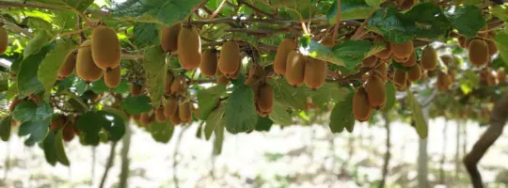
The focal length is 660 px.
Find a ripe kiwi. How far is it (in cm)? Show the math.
Location: (189, 48)
Opposite edges: (186, 25), (190, 69)
Apparent span = √((190 − 186)² + (69 − 25)²) = 44 px
True span ≈ 6.9 cm
Distance = focal length × true span ÷ apparent span = 660 × 6.9 ÷ 44 = 103.5 cm
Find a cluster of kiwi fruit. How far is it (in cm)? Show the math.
Location: (96, 58)
Opposite edges: (58, 78), (119, 42)
Apparent span = √((119 − 58)² + (78 − 42)²) = 71 px
True span ≈ 10.9 cm
Distance = focal length × true span ÷ apparent span = 660 × 10.9 ÷ 71 = 101.3 cm
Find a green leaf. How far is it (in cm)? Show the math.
Location: (54, 65)
Opposite edges: (44, 99), (67, 39)
Apparent span = √((67 − 44)² + (99 − 39)²) = 64 px
True span ≈ 9.8 cm
Distance = focal length × true span ÷ apparent span = 660 × 9.8 ÷ 64 = 101.1 cm
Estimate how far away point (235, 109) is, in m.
1.261
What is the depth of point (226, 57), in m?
1.157
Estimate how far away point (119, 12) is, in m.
0.930
